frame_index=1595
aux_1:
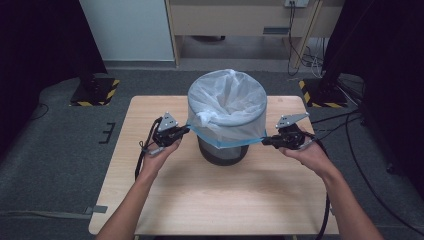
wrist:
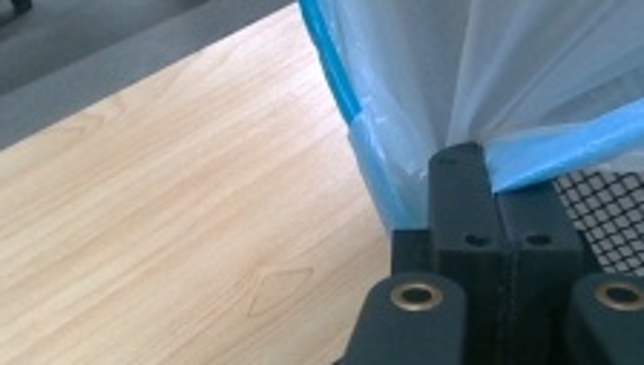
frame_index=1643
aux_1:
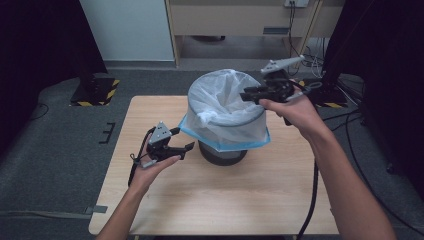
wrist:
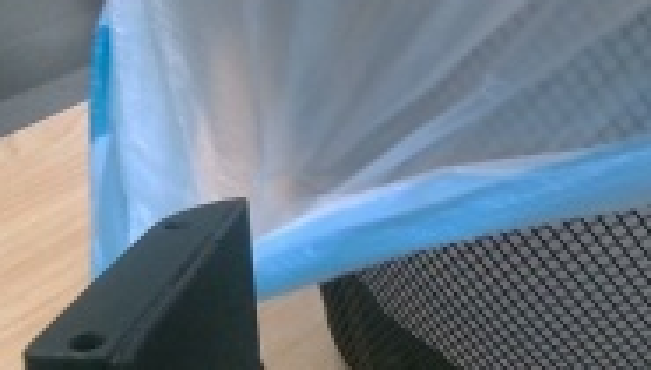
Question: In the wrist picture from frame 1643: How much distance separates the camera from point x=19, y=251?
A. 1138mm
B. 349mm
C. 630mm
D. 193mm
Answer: B

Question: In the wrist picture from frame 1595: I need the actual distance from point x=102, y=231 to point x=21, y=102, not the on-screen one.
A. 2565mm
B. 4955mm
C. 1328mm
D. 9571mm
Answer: C

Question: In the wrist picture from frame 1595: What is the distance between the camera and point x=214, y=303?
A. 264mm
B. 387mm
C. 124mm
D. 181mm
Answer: A

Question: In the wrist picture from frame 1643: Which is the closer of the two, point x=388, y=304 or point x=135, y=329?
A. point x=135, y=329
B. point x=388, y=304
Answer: A

